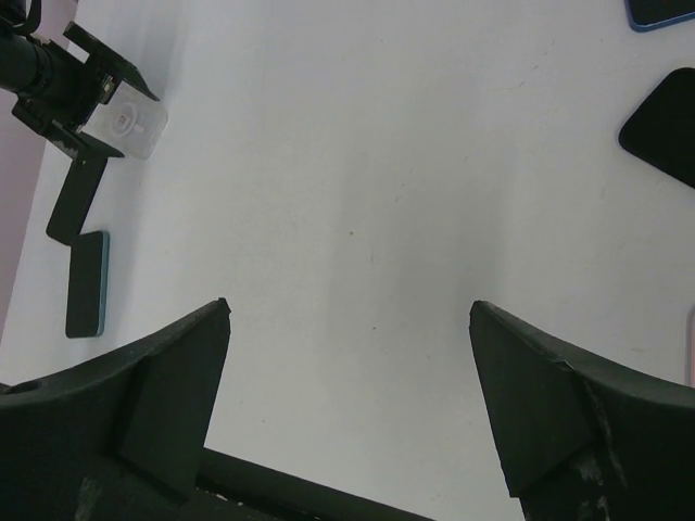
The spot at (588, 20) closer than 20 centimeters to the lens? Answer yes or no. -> no
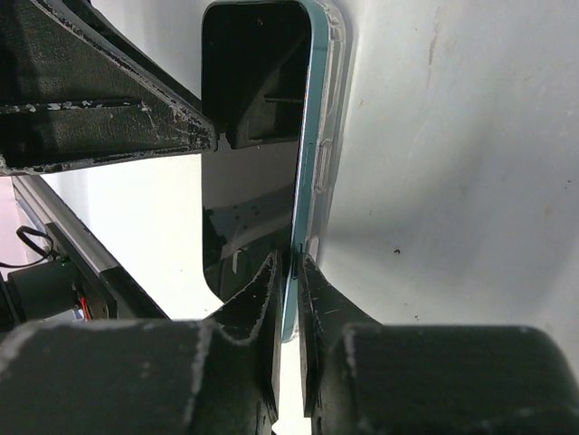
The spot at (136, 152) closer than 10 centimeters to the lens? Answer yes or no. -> no
